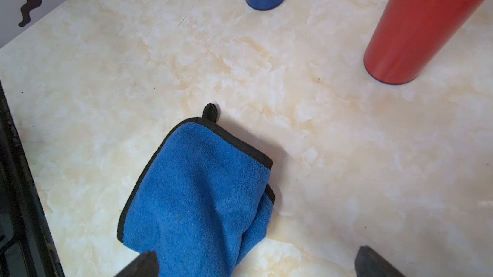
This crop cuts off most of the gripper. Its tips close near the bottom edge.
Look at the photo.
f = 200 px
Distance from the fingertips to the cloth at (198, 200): 4.4 inches.
